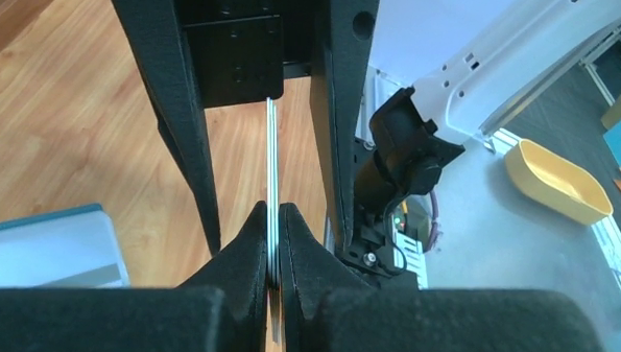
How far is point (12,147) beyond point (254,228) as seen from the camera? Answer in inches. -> 10.1
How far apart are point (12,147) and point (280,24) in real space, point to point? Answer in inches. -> 12.4
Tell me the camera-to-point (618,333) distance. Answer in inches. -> 25.6
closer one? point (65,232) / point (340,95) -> point (340,95)
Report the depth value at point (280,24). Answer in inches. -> 7.0
